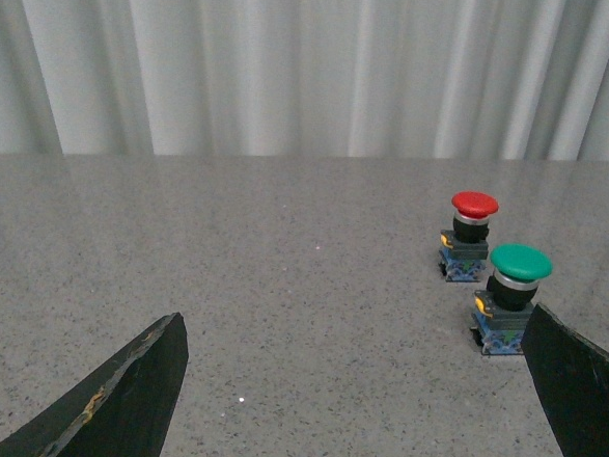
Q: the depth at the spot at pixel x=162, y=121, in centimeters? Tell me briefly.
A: The range from the camera to the spot at pixel x=162, y=121 is 65.1 cm.
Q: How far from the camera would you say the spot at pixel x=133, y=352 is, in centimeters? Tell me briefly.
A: In camera coordinates, the spot at pixel x=133, y=352 has a depth of 8.0 cm.
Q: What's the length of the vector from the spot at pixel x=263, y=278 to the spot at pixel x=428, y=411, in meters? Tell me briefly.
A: Between the spot at pixel x=263, y=278 and the spot at pixel x=428, y=411, the distance is 0.184 m.
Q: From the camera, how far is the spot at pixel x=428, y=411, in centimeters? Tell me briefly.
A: The camera sees the spot at pixel x=428, y=411 at a depth of 25.2 cm.
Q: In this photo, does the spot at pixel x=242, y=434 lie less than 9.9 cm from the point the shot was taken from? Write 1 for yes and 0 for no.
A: 0
